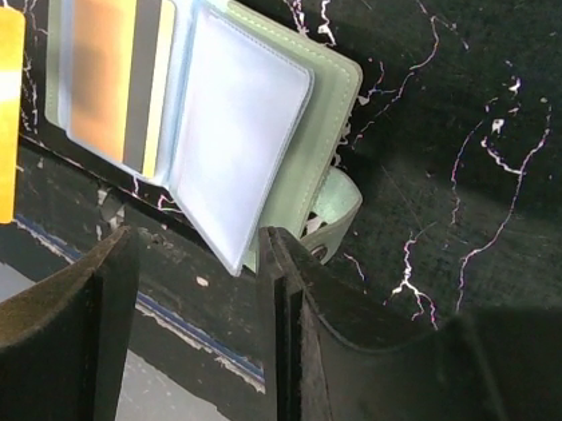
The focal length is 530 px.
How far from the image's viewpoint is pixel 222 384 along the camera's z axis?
313 millimetres

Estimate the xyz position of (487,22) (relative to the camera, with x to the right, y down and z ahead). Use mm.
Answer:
(61, -56, 159)

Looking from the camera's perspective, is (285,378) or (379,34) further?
(379,34)

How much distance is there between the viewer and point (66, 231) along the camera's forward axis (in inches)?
13.18

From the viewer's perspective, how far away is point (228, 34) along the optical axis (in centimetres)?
19.1

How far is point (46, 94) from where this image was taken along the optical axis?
275 mm

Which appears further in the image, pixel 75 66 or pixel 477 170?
pixel 75 66

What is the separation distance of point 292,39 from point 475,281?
0.110 m

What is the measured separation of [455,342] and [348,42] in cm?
15.6

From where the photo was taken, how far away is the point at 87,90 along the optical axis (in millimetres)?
238

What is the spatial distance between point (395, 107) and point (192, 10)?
0.085m

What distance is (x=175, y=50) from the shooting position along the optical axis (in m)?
0.205

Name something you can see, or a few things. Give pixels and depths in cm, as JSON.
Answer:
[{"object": "pale blue pocket leaf", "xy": [245, 151], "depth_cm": 20.7}]

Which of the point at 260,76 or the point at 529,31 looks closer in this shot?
the point at 529,31

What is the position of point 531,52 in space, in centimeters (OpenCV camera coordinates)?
(7.3, -4.6, 15.8)

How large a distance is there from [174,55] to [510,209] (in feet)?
0.446

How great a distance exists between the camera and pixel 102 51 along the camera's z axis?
0.223 m

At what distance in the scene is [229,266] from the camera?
22.1cm
